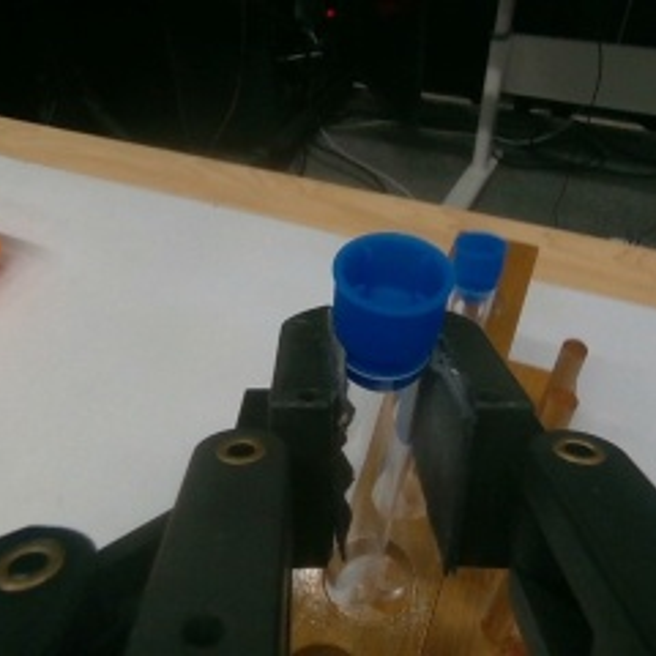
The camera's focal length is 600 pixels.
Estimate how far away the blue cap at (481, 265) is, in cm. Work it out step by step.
True size ~ 2.0 cm
Edge pixels: (481, 233), (481, 296)
Size in the image = 296 - 233 = 63 px
Depth = focal length * true size / size in the image = 600 * 2.0 / 63 = 19.0 cm
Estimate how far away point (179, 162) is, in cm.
55.4
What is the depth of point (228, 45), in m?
1.479
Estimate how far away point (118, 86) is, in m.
1.560
